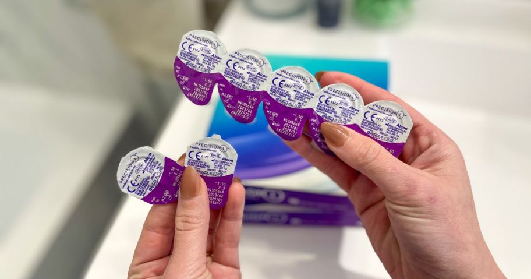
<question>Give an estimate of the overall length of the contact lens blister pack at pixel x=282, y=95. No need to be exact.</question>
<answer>I'd say 14cm.</answer>
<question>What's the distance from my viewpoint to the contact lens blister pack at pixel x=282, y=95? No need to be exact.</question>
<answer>29cm from the camera.</answer>
